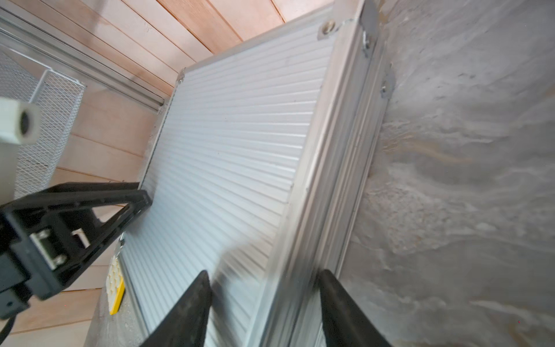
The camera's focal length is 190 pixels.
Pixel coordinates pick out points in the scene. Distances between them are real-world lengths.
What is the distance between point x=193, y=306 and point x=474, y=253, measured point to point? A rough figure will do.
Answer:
about 12 centimetres
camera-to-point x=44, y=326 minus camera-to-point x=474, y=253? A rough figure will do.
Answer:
about 31 centimetres
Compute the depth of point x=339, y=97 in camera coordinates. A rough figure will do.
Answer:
about 8 centimetres
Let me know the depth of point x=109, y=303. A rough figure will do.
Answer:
about 35 centimetres
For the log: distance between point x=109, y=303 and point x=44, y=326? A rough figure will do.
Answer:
about 19 centimetres
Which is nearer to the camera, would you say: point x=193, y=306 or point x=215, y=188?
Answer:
point x=193, y=306
